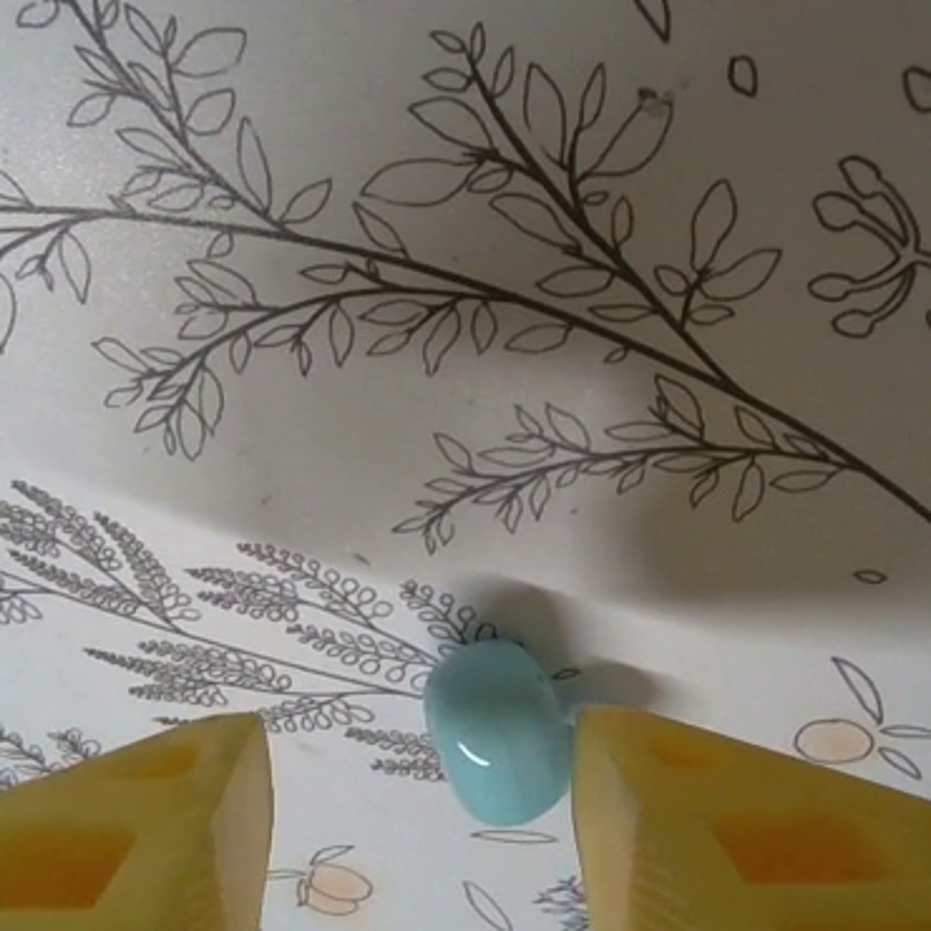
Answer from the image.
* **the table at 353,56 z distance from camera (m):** 0.077
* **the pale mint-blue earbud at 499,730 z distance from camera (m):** 0.103
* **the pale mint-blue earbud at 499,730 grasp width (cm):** 1.4
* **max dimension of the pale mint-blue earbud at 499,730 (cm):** 2.1
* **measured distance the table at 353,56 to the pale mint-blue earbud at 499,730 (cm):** 6.9
